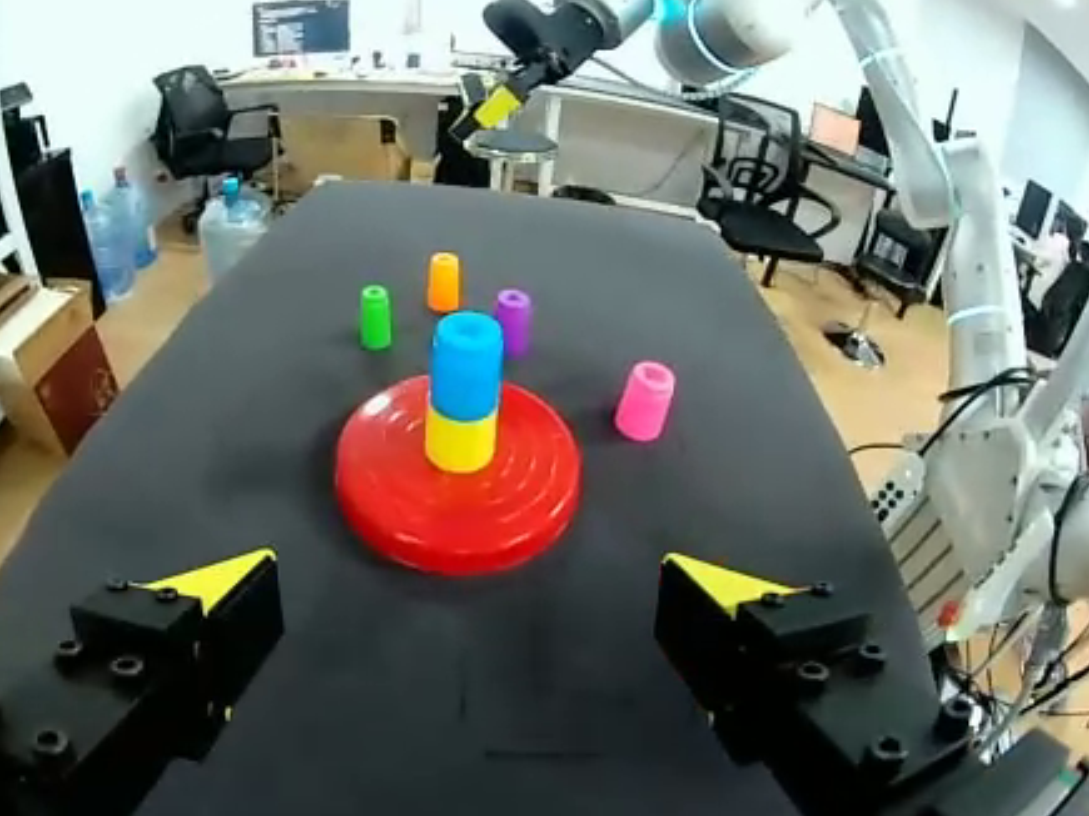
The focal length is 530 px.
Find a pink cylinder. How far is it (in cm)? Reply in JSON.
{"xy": [647, 396], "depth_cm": 39.5}
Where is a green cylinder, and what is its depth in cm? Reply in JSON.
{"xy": [374, 299], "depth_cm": 46.2}
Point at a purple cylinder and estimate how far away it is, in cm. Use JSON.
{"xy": [514, 309], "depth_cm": 46.5}
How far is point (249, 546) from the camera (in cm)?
30.4
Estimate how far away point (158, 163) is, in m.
2.624
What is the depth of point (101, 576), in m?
0.259
